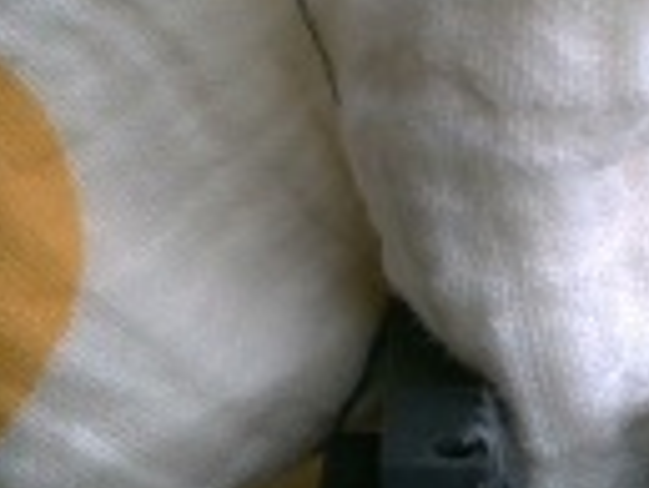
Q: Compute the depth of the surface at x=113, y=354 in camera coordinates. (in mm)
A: 95 mm
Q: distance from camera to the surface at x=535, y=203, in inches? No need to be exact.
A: 3 in
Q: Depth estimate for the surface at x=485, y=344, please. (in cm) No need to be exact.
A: 9 cm
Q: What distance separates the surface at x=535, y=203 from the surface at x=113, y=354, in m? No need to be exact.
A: 0.04 m
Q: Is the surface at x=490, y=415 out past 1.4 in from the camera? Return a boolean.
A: True
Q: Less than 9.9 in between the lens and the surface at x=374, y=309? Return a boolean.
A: True
